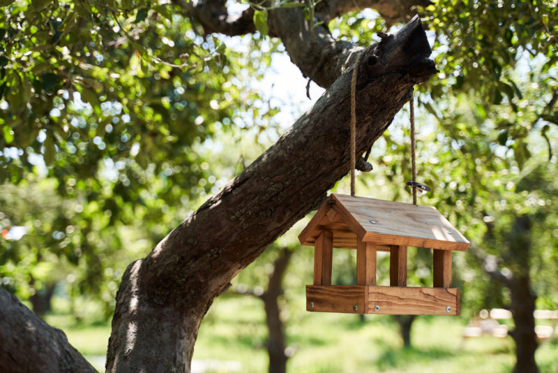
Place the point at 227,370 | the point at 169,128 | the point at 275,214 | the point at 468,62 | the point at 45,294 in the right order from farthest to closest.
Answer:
the point at 45,294
the point at 227,370
the point at 169,128
the point at 468,62
the point at 275,214

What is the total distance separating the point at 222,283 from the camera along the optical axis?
7.53ft

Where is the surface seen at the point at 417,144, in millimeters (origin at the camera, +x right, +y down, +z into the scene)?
(1269, -387, 4562)

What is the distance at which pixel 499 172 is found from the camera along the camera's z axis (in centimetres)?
495

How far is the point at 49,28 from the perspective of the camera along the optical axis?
2820 millimetres

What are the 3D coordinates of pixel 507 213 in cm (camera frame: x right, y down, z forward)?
(272, 32, 592)

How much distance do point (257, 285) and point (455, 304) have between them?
12.6m

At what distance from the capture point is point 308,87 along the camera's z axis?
2.62 metres

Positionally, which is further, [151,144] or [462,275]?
[462,275]

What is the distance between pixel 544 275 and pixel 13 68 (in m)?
10.3

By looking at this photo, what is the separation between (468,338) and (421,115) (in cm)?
1335

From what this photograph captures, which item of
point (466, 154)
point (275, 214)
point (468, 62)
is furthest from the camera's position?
point (466, 154)

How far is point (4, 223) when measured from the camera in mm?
5406

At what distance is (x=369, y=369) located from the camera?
43.8 ft

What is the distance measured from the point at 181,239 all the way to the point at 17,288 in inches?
139

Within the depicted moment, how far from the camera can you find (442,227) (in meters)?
2.10

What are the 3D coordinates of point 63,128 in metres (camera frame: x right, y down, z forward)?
(-1.43, -0.39, 3.31)

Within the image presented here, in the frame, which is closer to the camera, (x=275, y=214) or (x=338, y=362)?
(x=275, y=214)

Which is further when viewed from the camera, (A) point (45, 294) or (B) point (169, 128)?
(A) point (45, 294)

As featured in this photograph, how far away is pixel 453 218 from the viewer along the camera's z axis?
4.48m

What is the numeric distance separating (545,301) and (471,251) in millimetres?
5272

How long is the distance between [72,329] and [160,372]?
79.9 feet

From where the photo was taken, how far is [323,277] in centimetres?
209
